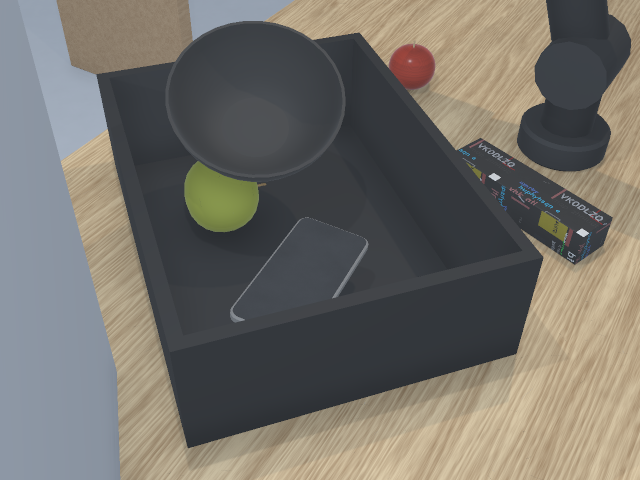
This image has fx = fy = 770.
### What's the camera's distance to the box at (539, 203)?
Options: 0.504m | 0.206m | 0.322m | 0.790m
0.790m

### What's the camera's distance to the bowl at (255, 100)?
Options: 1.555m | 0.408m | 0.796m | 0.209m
0.796m

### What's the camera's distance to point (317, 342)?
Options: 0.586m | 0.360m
0.586m

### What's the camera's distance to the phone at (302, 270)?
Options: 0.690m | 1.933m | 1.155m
0.690m

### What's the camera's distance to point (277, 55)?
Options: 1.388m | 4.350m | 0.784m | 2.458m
0.784m

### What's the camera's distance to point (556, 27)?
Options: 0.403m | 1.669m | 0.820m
0.820m

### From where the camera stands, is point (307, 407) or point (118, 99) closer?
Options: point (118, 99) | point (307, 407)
point (307, 407)

